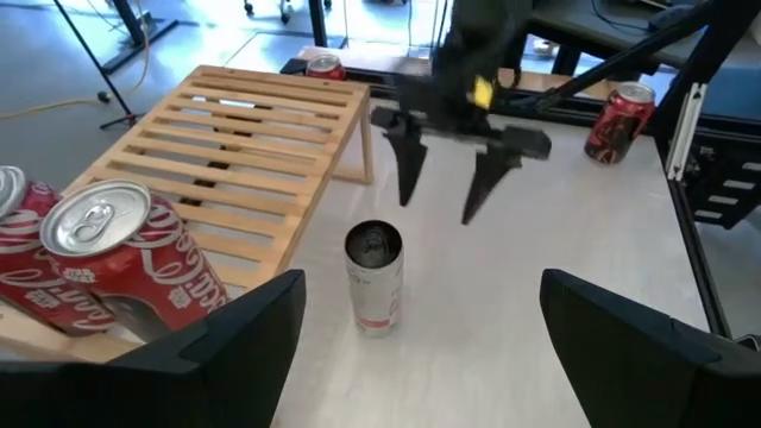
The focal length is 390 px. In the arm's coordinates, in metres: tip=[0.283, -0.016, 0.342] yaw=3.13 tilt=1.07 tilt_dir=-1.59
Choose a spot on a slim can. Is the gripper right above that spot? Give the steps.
Slim can: pixel (373, 279)
Spot straight below the gripper: below the image
Offset right in the image ~ -0.017 m
Offset up in the image ~ 0.135 m
Image right, in the arm's axes = (cos(yaw), sin(yaw)) = (cos(3.13), sin(3.13)) = (-1.000, 0.012)
Image up, in the arm's axes = (-sin(yaw), cos(yaw)) = (-0.012, -1.000)
Move = offset right * image right + offset up * image up = -0.017 * (-1.000, 0.012) + 0.135 * (-0.012, -1.000) = (0.015, -0.135) m
New position = tip + move = (0.283, -0.016) + (0.015, -0.135) = (0.298, -0.151) m
Length of the move = sqrt(0.015**2 + (-0.135)**2) = 0.136 m
Lined up (within 0.02 m)? 0.136 >= 0.02, so no
